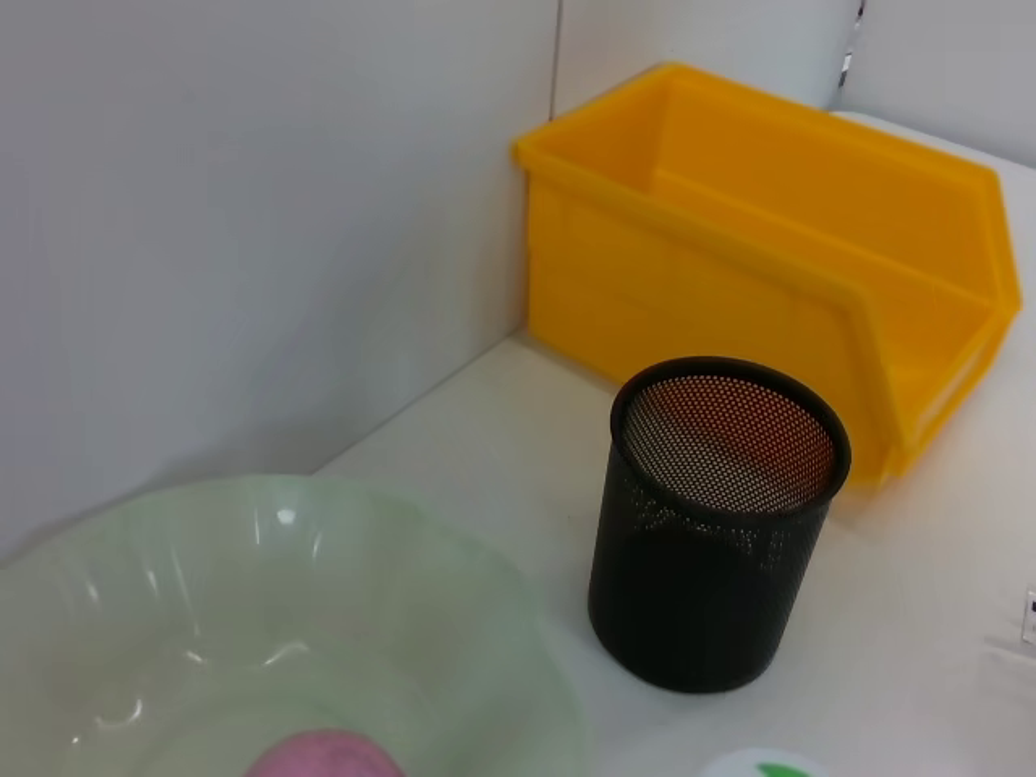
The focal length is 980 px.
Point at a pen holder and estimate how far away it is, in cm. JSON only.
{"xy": [714, 533], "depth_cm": 32.4}
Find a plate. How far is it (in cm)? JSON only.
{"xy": [243, 549], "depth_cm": 37.5}
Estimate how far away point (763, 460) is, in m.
0.385
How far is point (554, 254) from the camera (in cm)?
49.7
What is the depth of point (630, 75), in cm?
54.3
